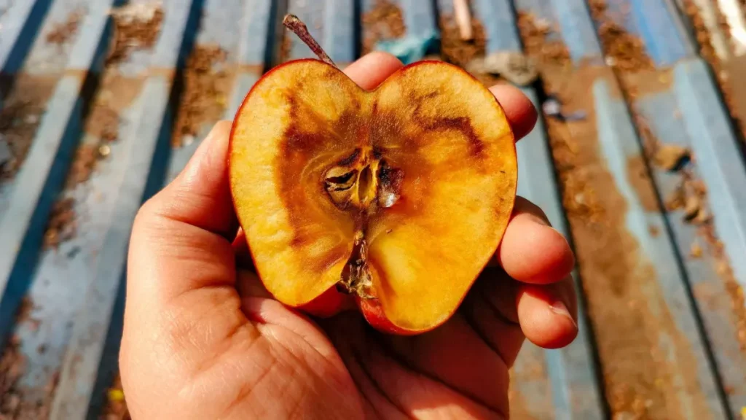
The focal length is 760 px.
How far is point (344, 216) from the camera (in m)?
0.192
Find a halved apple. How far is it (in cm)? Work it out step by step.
Pixel: (373, 189)
Edges: (229, 160), (509, 214)
Size in pixels = √((509 − 229)² + (214 − 160)²) = 285 px
Real size ≈ 7.0 cm
Distance = focal length × real size ÷ size in pixels = 760 × 7.0 ÷ 285 = 18.7 cm
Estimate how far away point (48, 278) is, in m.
0.260
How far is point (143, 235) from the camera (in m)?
0.193
